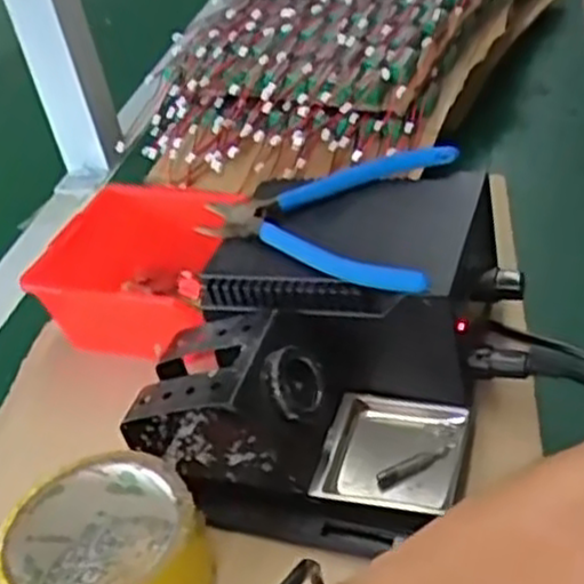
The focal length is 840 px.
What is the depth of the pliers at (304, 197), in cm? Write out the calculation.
Edge pixels: (199, 228), (428, 280)
Physical size across the line of sight ≈ 12.6 cm
Apparent size = √((428 - 199)² + (280 - 228)²) = 235 px
Depth = focal length · physical size / apparent size = 840 · 12.6 / 235 = 45.0 cm
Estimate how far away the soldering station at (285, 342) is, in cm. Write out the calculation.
Edge pixels: (372, 185), (372, 557)
Physical size across the line of sight ≈ 19.8 cm
Apparent size = 557 - 185 = 372 px
Depth = focal length · physical size / apparent size = 840 · 19.8 / 372 = 44.7 cm
